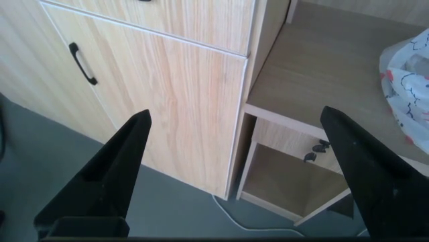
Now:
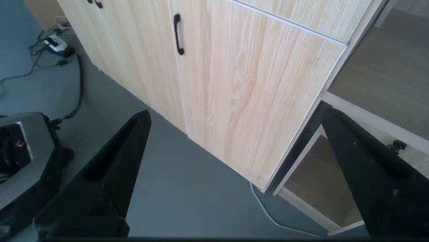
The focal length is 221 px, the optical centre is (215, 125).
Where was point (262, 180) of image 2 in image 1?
[220, 190]
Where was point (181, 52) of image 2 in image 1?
[94, 82]
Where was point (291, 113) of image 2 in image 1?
[222, 128]
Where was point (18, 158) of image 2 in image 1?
out of view
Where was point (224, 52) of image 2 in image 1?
[136, 77]
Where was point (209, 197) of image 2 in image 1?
[172, 220]
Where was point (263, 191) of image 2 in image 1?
[225, 199]
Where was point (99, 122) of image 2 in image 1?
[34, 166]
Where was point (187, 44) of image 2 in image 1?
[96, 73]
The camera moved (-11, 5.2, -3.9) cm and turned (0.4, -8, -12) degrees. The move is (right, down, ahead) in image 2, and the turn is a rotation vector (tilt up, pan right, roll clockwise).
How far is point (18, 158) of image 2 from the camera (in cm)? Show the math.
In image 1: out of view, so can't triangulate
Depth ≈ 100.4 cm
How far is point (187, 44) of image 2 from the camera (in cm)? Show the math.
In image 1: (96, 73)
Lens distortion: small
Corrected for the turn = (96, 73) rotated by (-0.4, 8, 12) degrees = (145, 58)
Shift in x = 145 - 187 = -42 px
Pixels from centre = 145 - 215 = -70 px
Depth = (focal length · move right - pixels from centre · move ahead) / shift = (221 · (-11) - (-70) · (-3.9)) / (-42) = (-2431 - 273) / (-42) = -2704 / (-42) = 64.4 cm
